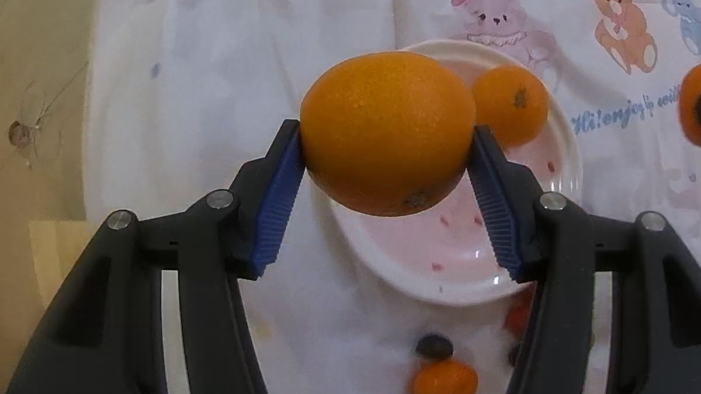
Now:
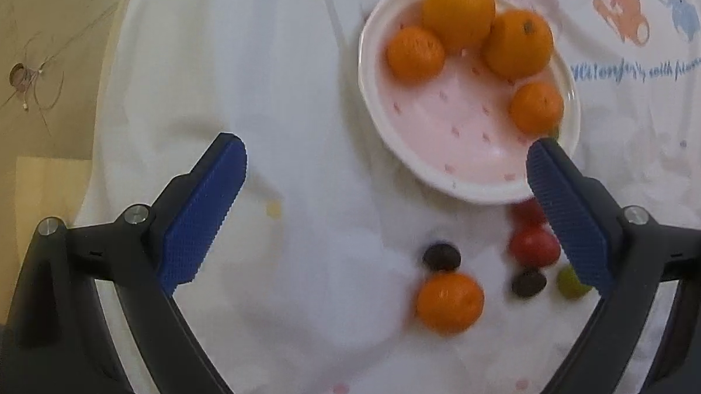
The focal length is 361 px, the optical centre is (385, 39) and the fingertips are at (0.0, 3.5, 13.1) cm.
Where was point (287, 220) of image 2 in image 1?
[278, 337]
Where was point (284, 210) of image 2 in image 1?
[273, 330]
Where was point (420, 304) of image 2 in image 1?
[416, 392]
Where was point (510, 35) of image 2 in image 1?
[500, 108]
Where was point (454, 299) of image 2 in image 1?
[449, 386]
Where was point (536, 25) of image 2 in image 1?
[530, 93]
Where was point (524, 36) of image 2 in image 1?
[515, 110]
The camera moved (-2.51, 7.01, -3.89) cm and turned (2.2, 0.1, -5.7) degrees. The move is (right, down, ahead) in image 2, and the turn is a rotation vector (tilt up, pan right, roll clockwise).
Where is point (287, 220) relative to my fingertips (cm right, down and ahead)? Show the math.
Same point in image 1: (278, 337)
Lens distortion: too large to triangulate
Estimated depth ≈ 18.2 cm
Right of the camera ≈ -5.6 cm
Down from the camera ≈ 10.3 cm
Offset = (right, down, depth) − fingertips = (-5.6, 10.3, 18.2) − (0.0, 3.5, 13.1) = (-5.6, 6.8, 5.1) cm
Is that point where the fingertips would close? no
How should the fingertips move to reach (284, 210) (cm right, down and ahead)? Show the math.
Same point in image 1: (273, 330)
Lens distortion: too large to triangulate
Estimated depth ≈ 18.4 cm
Right of the camera ≈ -5.8 cm
Down from the camera ≈ 9.8 cm
Offset = (right, down, depth) − fingertips = (-5.8, 9.8, 18.4) − (0.0, 3.5, 13.1) = (-5.8, 6.3, 5.3) cm
Is that point where the fingertips would close? no
